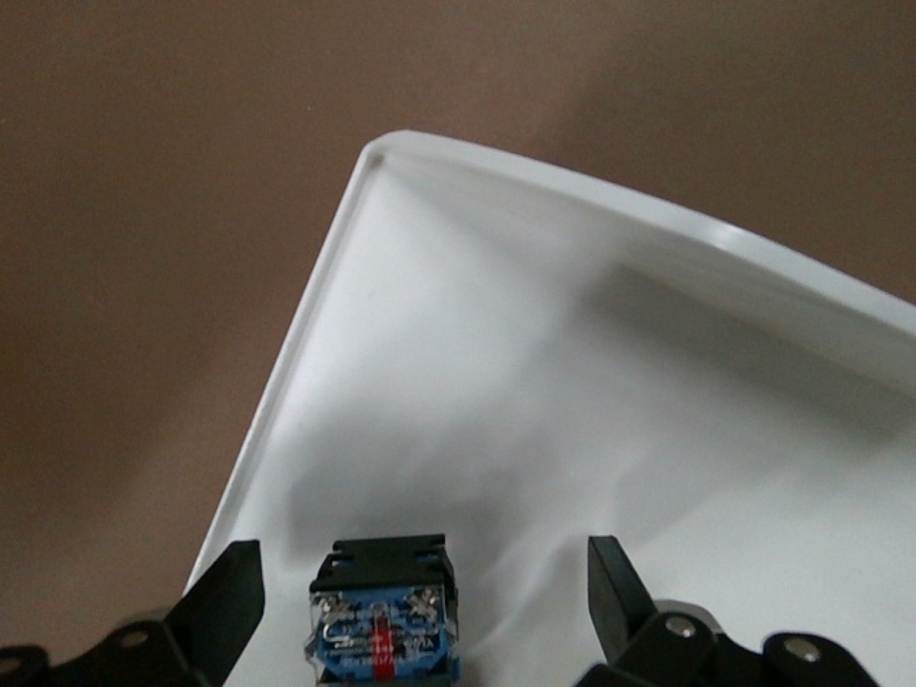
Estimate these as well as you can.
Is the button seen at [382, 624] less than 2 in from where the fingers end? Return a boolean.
True
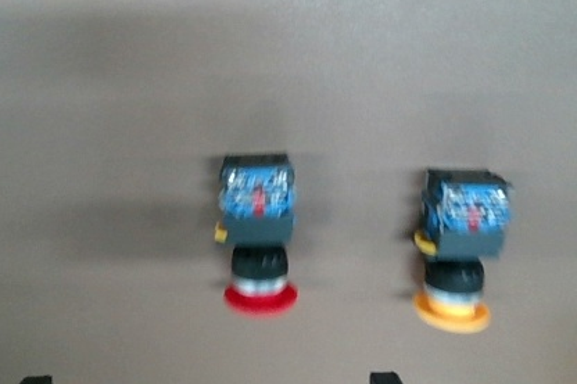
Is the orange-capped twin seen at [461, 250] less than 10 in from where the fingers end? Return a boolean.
True
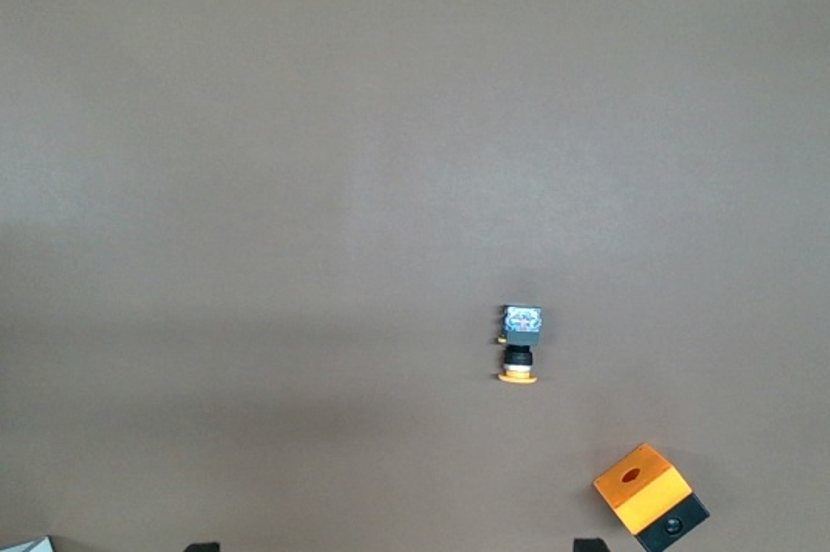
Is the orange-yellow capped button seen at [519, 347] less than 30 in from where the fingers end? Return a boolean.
True
